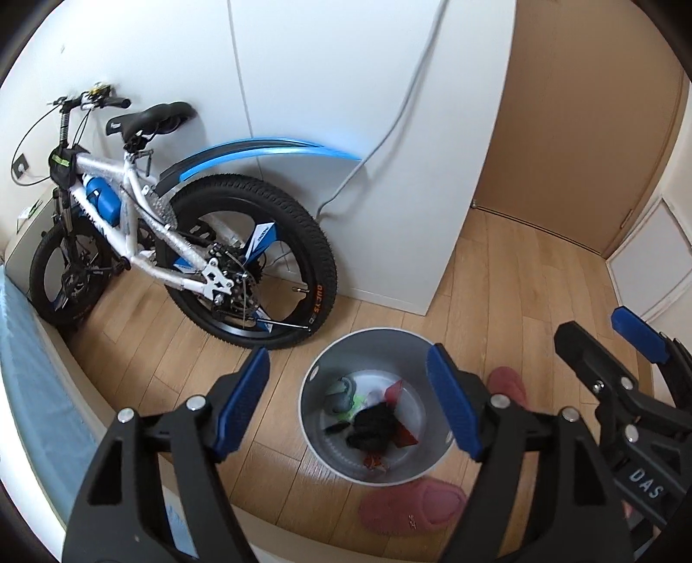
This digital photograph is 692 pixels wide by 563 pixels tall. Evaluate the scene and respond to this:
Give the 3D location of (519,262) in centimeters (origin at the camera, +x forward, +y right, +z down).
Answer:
(80.4, 61.3, -6.7)

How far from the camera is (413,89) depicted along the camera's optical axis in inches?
10.94

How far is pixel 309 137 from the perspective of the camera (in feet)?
1.261

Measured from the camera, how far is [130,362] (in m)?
0.609

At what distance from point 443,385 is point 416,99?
34.8 centimetres

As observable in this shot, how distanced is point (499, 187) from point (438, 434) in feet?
2.930

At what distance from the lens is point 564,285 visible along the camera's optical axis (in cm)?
74.1

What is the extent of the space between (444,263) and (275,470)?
59.0 cm

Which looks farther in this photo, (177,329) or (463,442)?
(177,329)

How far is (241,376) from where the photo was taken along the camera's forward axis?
3.56 inches

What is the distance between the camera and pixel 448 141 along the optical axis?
32.3cm

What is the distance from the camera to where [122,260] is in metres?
0.492

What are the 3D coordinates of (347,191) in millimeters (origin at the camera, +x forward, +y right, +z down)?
(457, -1, -160)

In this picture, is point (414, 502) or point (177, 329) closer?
point (414, 502)

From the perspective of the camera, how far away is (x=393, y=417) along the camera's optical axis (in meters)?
0.490

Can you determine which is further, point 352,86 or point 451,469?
point 451,469

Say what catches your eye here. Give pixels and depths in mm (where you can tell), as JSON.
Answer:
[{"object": "round grey trash bin", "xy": [320, 377]}, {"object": "white cabinet", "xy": [368, 130], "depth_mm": 348}, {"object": "black cloth", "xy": [372, 427], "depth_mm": 459}]

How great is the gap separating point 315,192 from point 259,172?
124mm
